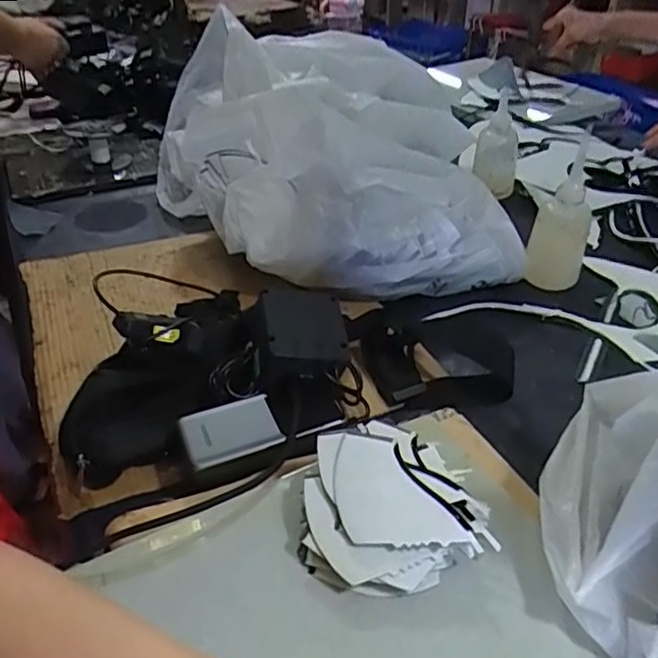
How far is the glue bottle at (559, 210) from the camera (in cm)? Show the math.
Edges: (590, 125), (551, 291)
Actual size ≈ 19.0 cm
Size in pixels = √((590 − 551)² + (291 − 125)²) = 171 px
Focal length ≈ 600 px
Distance from the camera = focal length × actual size / size in pixels = 600 × 19.0 / 171 = 66.7 cm
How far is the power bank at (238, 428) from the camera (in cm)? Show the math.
Edges: (185, 448), (274, 419)
Actual size ≈ 7.2 cm
Size in pixels = √((274 − 185)² + (448 − 419)²) = 94 px
Distance from the camera = focal length × actual size / size in pixels = 600 × 7.2 / 94 = 46.0 cm
